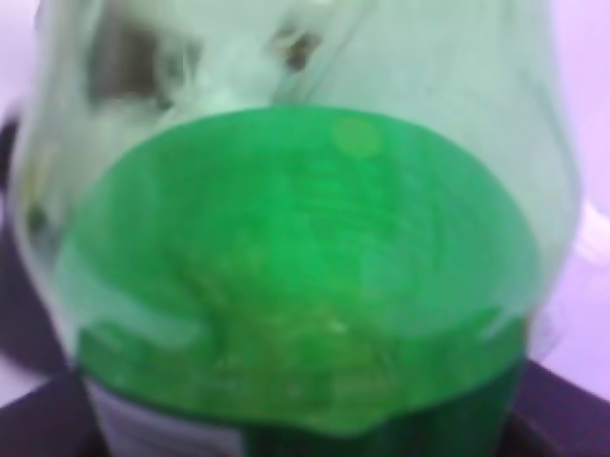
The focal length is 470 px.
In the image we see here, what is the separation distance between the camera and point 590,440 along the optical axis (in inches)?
2.20

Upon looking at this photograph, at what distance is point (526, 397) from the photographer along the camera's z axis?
0.223 feet

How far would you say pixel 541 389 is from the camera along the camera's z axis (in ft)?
0.230

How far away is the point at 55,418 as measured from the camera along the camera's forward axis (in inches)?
2.51

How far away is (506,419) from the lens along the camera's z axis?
0.203 ft

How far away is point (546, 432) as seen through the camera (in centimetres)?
5.8

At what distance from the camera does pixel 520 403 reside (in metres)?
0.066

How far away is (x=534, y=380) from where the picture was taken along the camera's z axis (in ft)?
0.239

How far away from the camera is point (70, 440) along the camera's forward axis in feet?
0.190
